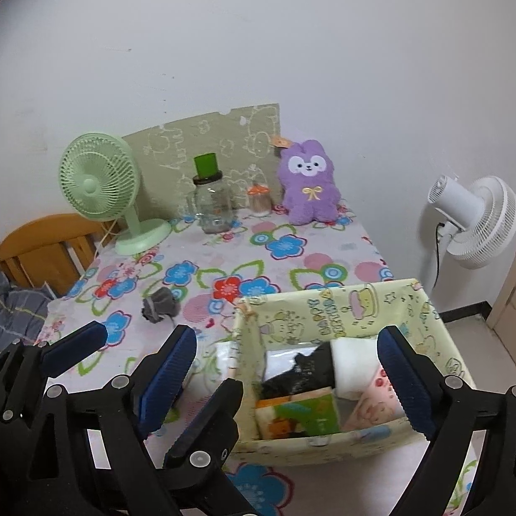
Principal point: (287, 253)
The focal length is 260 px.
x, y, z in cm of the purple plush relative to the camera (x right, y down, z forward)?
(5.3, -17.0, 56.9)
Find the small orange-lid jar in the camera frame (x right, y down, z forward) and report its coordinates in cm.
(-6.7, -14.5, 63.2)
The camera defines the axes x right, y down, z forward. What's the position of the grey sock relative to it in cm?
(-19.5, 7.0, 36.1)
